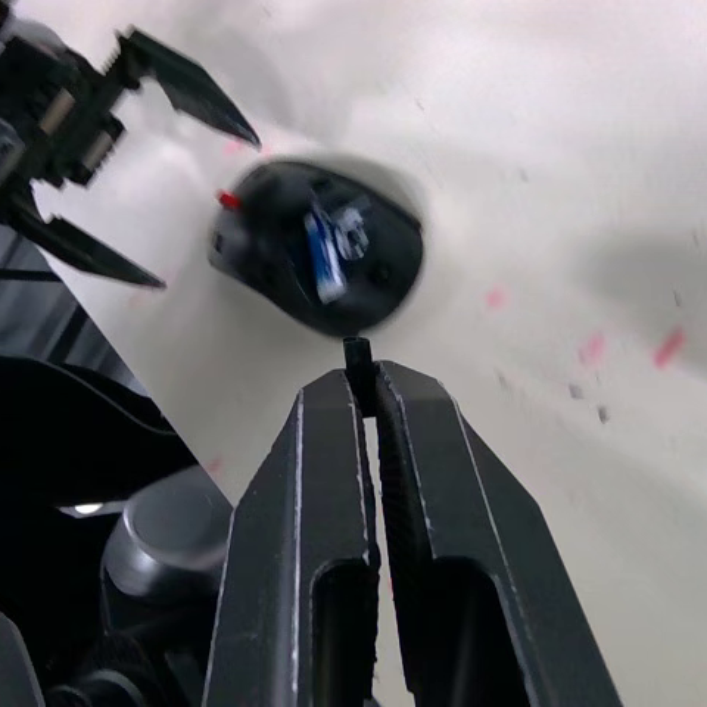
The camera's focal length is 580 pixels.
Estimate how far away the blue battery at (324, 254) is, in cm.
22.7
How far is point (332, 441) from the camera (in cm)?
7.3
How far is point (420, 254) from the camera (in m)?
0.218
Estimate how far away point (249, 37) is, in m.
0.324
